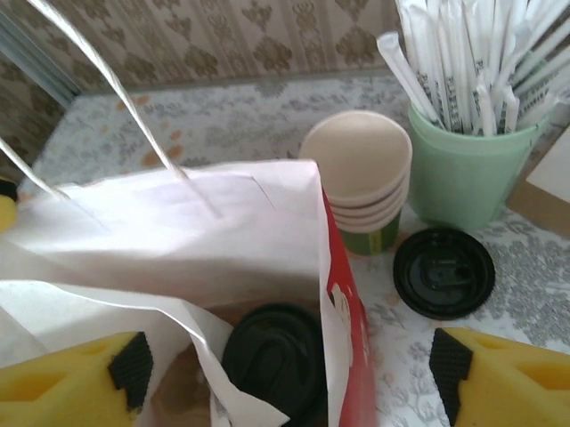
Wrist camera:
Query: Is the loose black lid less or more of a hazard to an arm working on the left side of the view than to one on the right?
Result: Less.
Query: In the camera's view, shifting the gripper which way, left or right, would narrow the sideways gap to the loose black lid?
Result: Right.
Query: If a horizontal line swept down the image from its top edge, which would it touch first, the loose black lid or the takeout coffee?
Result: The loose black lid.
